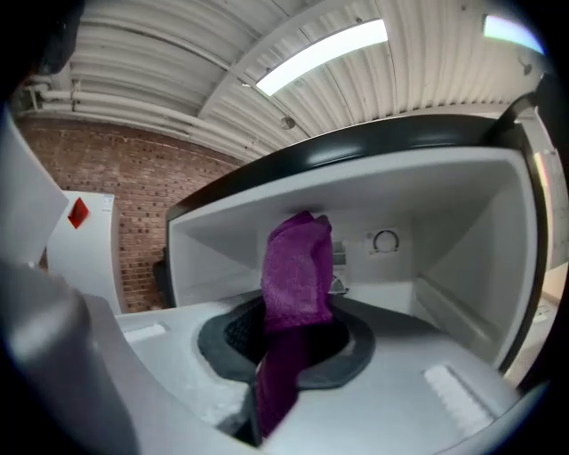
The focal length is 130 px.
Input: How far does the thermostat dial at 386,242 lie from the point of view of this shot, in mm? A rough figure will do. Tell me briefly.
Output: 202 mm or so.
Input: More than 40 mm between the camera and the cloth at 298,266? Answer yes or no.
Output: yes
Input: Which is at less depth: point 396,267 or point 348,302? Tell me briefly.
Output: Point 348,302, by the look of it.
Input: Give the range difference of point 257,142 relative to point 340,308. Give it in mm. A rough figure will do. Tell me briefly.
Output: 2050 mm more distance.
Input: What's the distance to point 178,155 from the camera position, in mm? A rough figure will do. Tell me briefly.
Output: Maybe 1276 mm.
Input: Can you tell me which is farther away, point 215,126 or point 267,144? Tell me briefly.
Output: Point 267,144, I'd say.
